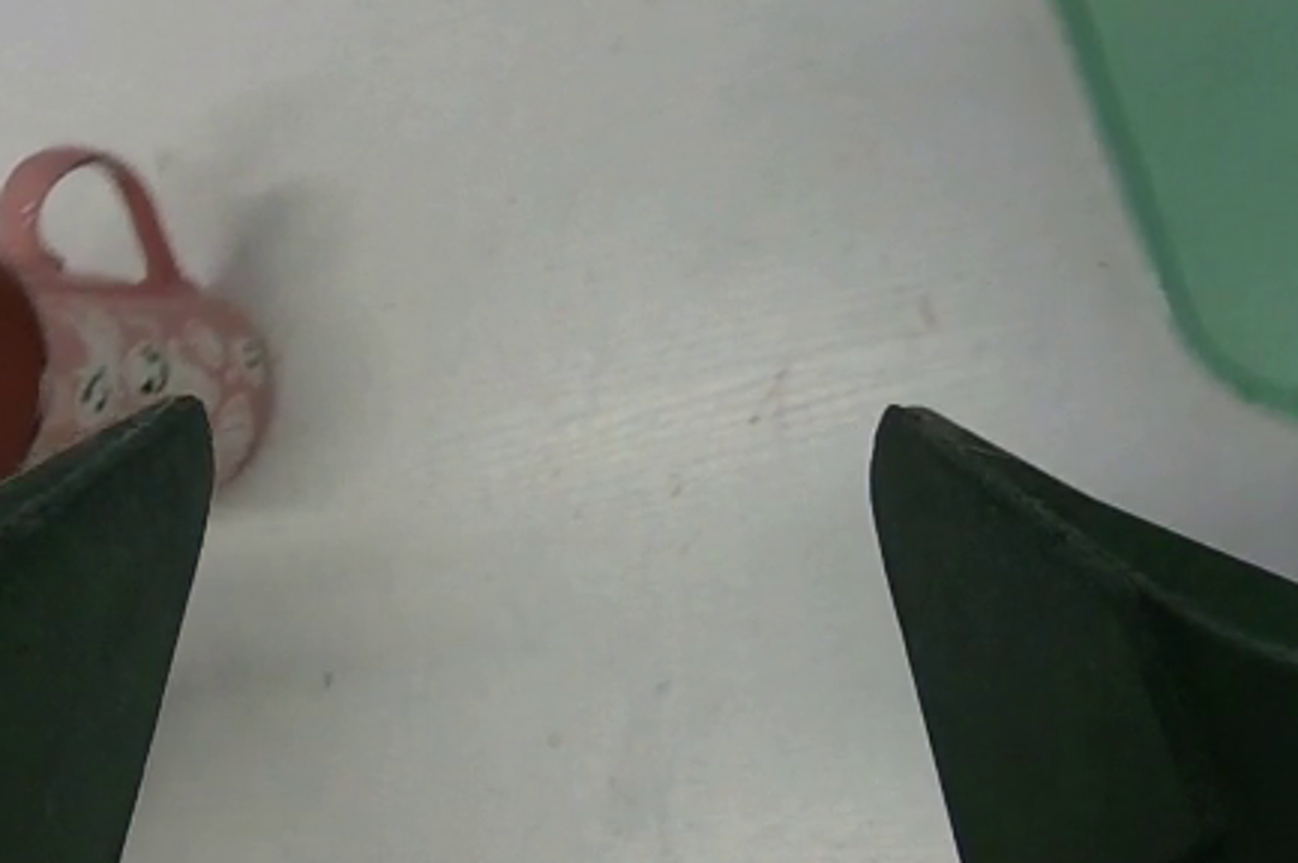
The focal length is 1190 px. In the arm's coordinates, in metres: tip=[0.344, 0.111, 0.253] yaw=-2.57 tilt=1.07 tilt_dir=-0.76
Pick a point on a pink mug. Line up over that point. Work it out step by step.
Pink mug: at (1, 358)
Where the gripper would land: (863, 452)
Gap right in the picture ≈ -0.295 m
Gap up in the picture ≈ 0.034 m
Picture right, in the arm's axes = (cos(yaw), sin(yaw)) = (cos(-2.57), sin(-2.57)) = (-0.841, -0.541)
Picture up, in the arm's axes = (-sin(yaw), cos(yaw)) = (0.541, -0.841)
Move = gap right · picture right + gap up · picture up = -0.295 · (-0.841, -0.541) + 0.034 · (0.541, -0.841) = (0.266, 0.131) m
New position = tip + move = (0.344, 0.111) + (0.266, 0.131) = (0.610, 0.242) m
Distance to move = √(0.266² + 0.131²) = 0.297 m
Already lined up (within 0.02 m)? 0.297 ≥ 0.02, so no
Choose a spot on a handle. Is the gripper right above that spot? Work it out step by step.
Handle: at (19, 241)
Where the gripper would land: (863, 452)
Gap right in the picture ≈ -0.248 m
Gap up in the picture ≈ 0.068 m
Picture right, in the arm's axes = (cos(yaw), sin(yaw)) = (cos(-2.57), sin(-2.57)) = (-0.841, -0.541)
Picture up, in the arm's axes = (-sin(yaw), cos(yaw)) = (0.541, -0.841)
Move = gap right · picture right + gap up · picture up = -0.248 · (-0.841, -0.541) + 0.068 · (0.541, -0.841) = (0.245, 0.077) m
New position = tip + move = (0.344, 0.111) + (0.245, 0.077) = (0.589, 0.188) m
Distance to move = √(0.245² + 0.077²) = 0.257 m
Lined up (within 0.02 m)? 0.257 ≥ 0.02, so no
